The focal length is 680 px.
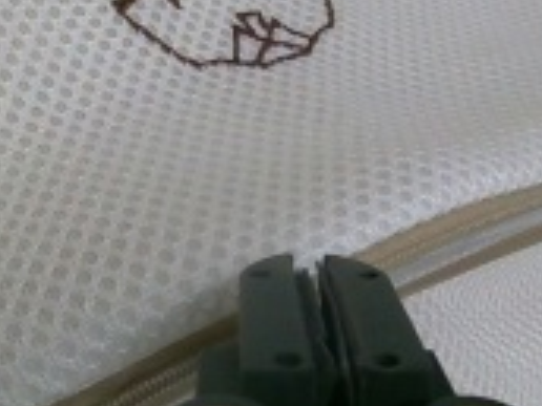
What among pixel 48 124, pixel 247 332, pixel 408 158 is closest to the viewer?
pixel 247 332

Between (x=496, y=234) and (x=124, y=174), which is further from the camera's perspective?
(x=496, y=234)

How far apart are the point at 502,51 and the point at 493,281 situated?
0.231ft

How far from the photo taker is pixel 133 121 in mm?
145

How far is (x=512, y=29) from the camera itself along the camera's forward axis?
0.732ft

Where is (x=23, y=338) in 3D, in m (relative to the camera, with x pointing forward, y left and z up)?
(0.104, 0.039, -0.021)

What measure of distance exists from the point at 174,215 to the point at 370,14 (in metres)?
0.102

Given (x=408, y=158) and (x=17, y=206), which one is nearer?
(x=17, y=206)

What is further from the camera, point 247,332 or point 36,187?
point 36,187

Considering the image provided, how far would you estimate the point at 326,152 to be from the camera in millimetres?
164

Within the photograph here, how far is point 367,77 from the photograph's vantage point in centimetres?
18.9

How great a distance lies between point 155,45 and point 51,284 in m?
0.070

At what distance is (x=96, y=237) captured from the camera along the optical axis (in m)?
0.121

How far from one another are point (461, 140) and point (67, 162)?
0.330 ft

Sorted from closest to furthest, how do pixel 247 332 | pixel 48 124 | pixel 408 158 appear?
1. pixel 247 332
2. pixel 48 124
3. pixel 408 158

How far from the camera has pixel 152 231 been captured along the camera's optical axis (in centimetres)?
12.6

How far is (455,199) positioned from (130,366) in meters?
0.091

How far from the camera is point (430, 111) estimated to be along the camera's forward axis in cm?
18.7

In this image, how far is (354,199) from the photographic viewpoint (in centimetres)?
14.9

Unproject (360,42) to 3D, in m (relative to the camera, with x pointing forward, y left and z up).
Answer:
(0.196, -0.025, 0.044)

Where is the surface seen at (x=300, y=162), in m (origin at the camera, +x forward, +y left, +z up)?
(0.158, -0.007, 0.009)

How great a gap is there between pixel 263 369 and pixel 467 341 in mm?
130

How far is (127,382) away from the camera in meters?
0.112
